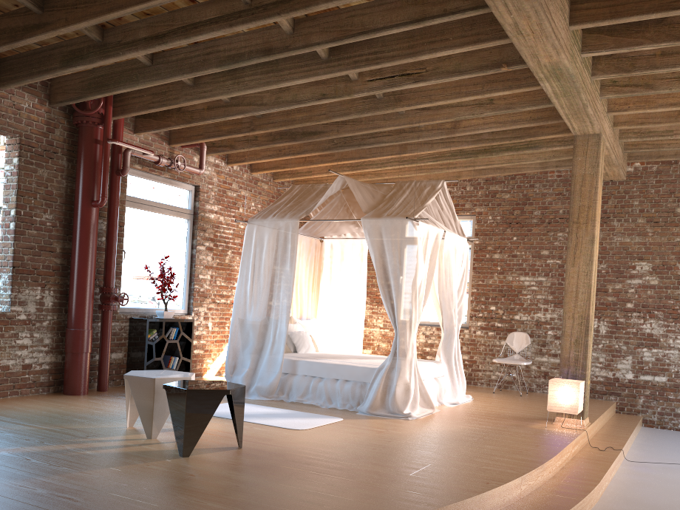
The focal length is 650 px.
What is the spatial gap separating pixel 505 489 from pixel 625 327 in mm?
5592

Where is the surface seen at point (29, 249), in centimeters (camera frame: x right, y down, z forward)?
(-324, -5, 694)

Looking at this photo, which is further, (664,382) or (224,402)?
(664,382)

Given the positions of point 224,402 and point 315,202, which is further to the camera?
point 315,202

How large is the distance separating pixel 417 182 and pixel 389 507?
190 inches

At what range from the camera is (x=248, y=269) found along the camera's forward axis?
7.87m

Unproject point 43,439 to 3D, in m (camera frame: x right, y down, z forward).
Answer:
(-2.25, 1.40, 4.92)

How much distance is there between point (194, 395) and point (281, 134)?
4.69m

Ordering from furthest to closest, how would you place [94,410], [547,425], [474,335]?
[474,335]
[547,425]
[94,410]

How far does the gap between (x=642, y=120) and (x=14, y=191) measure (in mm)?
6898

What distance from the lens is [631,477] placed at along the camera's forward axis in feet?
19.2

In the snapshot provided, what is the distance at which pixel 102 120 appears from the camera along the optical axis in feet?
24.0

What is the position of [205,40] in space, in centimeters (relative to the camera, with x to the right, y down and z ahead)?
(-122, -194, 614)

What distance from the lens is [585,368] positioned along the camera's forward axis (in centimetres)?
678

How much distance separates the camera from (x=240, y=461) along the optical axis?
14.9ft

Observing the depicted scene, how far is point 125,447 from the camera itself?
4.79 m

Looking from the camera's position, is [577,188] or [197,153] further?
[197,153]

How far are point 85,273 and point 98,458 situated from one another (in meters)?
3.20

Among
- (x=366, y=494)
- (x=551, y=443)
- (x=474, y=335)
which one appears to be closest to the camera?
(x=366, y=494)

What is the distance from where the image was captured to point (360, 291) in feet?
30.3

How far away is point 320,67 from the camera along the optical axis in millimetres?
6234

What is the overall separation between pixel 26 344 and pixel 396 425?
396 cm

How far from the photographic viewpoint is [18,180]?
269 inches
